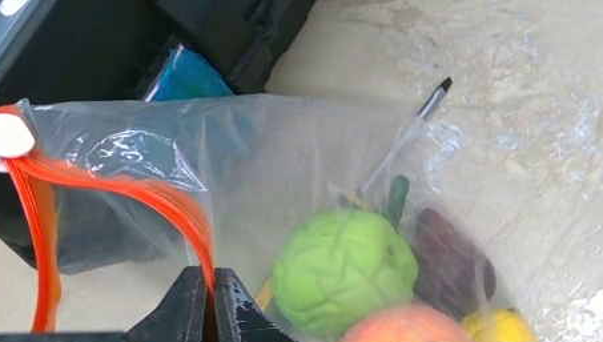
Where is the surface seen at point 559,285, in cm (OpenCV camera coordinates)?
(14.1, 6.3, 34.6)

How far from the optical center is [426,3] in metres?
0.408

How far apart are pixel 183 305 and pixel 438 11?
1.138ft

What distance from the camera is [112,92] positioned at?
26.3 centimetres

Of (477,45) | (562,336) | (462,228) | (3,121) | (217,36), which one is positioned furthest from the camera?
(477,45)

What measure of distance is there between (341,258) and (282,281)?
0.031m

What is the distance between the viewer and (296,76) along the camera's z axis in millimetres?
415

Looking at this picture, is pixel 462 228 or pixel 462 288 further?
pixel 462 228

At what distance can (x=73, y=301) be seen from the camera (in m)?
0.407

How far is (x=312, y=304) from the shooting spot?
0.929ft

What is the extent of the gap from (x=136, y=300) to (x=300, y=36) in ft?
0.728

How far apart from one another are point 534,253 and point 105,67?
0.259 meters

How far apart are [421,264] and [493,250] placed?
73 millimetres

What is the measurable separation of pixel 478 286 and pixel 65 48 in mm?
238

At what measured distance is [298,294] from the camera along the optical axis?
285 mm

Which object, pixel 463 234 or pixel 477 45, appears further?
pixel 477 45

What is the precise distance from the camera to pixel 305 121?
0.335 meters

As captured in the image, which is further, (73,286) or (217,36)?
(73,286)

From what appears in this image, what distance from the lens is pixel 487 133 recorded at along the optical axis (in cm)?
37.6

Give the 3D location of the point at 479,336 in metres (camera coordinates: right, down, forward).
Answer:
(0.085, 0.079, 0.299)

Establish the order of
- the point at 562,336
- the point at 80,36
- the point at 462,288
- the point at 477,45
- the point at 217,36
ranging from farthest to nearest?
the point at 477,45 → the point at 562,336 → the point at 462,288 → the point at 217,36 → the point at 80,36

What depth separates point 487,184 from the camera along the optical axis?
368 millimetres

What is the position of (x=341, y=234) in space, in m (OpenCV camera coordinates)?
(0.018, 0.031, 0.288)
